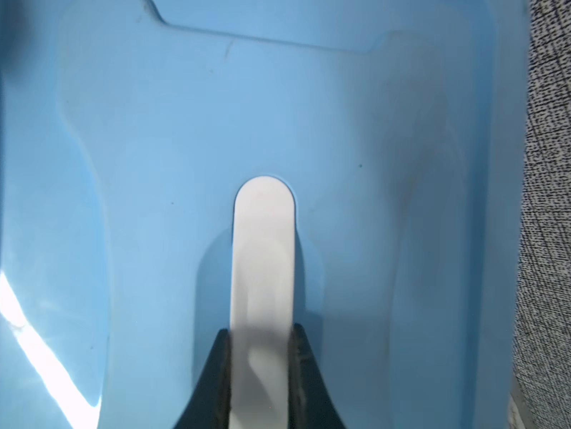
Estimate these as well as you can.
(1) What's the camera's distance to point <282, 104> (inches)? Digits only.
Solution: 3.9
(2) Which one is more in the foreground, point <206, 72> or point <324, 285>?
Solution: point <206, 72>
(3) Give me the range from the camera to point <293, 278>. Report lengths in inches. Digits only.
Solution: 3.8
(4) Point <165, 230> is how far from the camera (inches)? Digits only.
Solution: 3.5
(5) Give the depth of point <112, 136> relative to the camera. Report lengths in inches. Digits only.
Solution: 3.2
